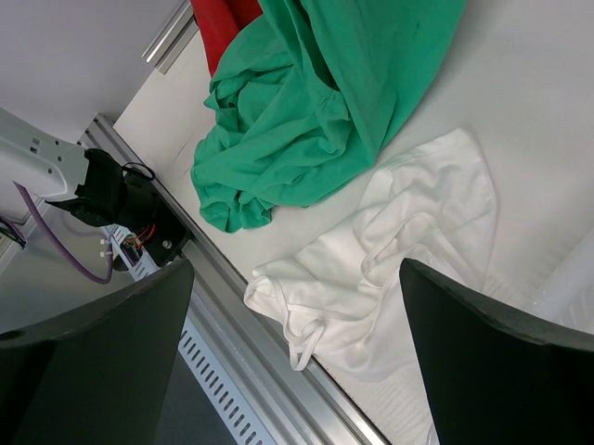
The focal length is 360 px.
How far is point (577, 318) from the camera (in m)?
0.25
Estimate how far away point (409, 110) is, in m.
0.38
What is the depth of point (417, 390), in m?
0.33
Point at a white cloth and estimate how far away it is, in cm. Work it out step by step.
Location: (428, 206)
Endpoints: (289, 352), (491, 185)
Size in the image = √((491 − 289)² + (352 − 185)²) = 262 px
Real size ≈ 26.7 cm
Distance from the camera = focal length × real size / size in the image = 360 × 26.7 / 262 = 36.7 cm
